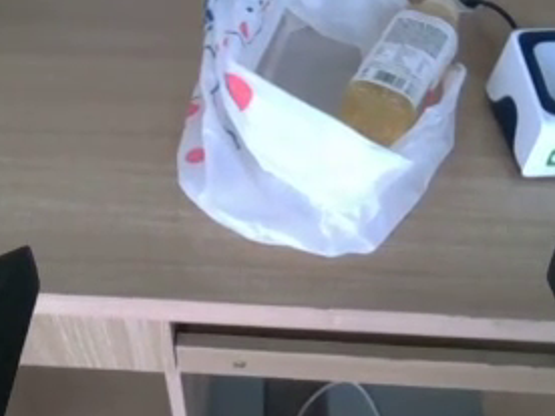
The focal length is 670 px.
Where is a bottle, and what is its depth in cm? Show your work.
Pixel: (415, 51)
Edge pixels: (375, 44), (437, 81)
Size in the image = √((437 − 375)² + (81 − 44)²) = 72 px
True size ≈ 6.0 cm
Distance = focal length × true size / size in the image = 670 × 6.0 / 72 = 55.8 cm
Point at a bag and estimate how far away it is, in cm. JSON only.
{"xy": [312, 189], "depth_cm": 45.8}
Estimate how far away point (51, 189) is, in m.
0.534
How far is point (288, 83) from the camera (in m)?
0.607
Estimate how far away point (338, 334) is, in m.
0.562
